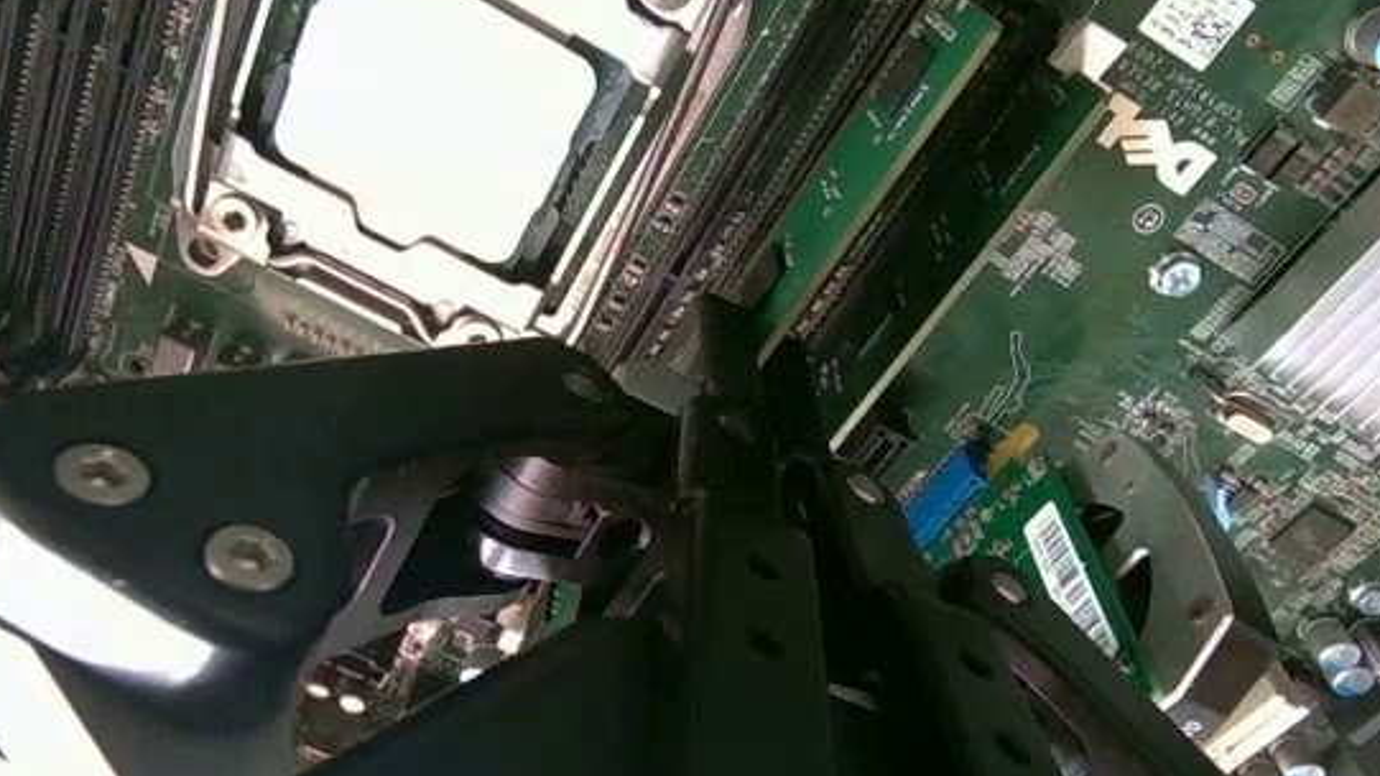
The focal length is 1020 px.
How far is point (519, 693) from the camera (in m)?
0.078
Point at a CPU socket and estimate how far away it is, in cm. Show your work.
Position in the image: (468, 65)
Endpoints: (215, 12), (689, 138)
Size in pixels = sqrt((689 - 215)**2 + (138 - 12)**2) = 490 px
True size ~ 7.7 cm
Depth = focal length * true size / size in pixels = 1020 * 7.7 / 490 = 16.0 cm
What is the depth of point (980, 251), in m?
0.138
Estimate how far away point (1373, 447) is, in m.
0.186
